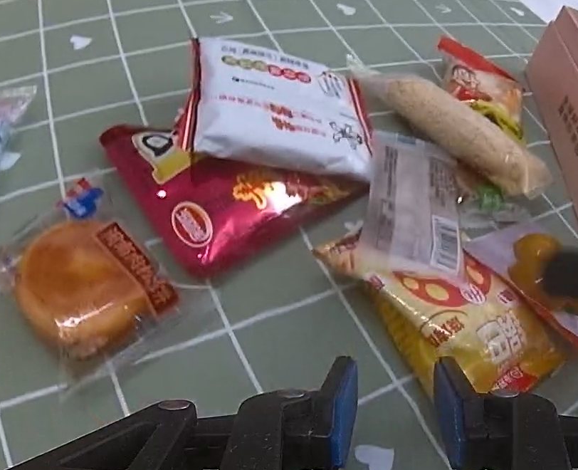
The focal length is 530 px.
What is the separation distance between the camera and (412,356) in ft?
0.65

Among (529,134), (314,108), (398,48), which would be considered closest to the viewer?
(314,108)

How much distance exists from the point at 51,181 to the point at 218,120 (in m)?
0.09

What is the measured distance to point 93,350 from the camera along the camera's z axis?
0.18 meters

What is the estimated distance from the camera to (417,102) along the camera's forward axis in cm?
28.0

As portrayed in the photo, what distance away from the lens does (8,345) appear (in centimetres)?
18.6

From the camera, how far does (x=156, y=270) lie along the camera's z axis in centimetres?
19.3

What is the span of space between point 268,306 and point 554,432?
148 mm

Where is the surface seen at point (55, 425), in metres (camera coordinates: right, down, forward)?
(-0.087, 0.067, 0.171)

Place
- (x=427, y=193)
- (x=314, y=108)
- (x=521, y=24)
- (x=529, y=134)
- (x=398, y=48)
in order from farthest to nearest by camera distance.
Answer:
1. (x=521, y=24)
2. (x=398, y=48)
3. (x=529, y=134)
4. (x=314, y=108)
5. (x=427, y=193)

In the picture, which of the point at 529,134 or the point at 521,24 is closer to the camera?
the point at 529,134

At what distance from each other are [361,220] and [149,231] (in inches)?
3.88

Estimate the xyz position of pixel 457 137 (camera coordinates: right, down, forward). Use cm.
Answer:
(8.7, -5.2, 26.6)

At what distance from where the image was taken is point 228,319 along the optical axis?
21.0cm

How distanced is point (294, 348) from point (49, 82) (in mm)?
209

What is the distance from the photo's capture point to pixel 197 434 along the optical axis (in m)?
0.09

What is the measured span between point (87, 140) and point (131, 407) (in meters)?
0.14

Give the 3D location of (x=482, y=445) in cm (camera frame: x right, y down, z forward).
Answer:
(3.5, 4.0, 9.1)

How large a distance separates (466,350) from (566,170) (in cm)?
18.2

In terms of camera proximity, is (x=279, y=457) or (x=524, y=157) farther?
(x=524, y=157)

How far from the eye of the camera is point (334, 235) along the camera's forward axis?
0.24 metres

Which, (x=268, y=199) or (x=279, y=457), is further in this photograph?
(x=268, y=199)

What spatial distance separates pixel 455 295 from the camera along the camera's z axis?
19.8 cm
